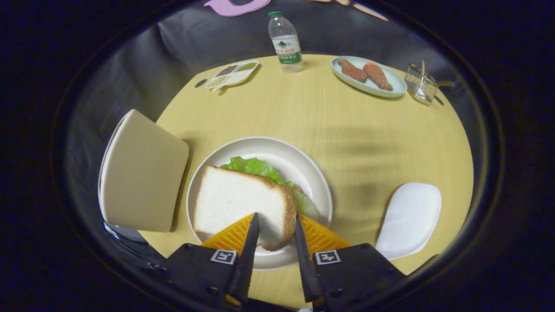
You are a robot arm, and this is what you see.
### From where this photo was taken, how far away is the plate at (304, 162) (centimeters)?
17.8 cm

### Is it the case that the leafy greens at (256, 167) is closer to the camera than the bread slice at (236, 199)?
no

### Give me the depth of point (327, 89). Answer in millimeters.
261 mm

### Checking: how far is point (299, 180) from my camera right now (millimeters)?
185 mm

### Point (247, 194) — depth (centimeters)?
14.2 cm

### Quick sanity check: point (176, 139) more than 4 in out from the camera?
yes

